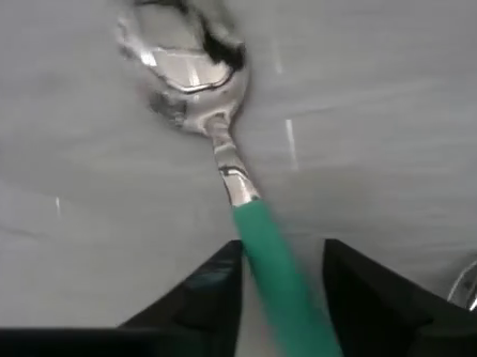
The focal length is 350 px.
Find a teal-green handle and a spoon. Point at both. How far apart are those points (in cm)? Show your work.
Teal-green handle: at (297, 319), depth: about 9.5 cm
Spoon: at (181, 43), depth: about 10.9 cm
Offset across the image: about 8.9 cm
Depth offset = 10.9 - 9.5 = 1.4 cm
Total distance = sqrt(offset across the image^2 + depth offset^2) = sqrt(8.9^2 + 1.4^2) = 9.0 cm
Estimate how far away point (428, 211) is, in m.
0.094
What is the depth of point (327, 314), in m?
0.100
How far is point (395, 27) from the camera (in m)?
0.097
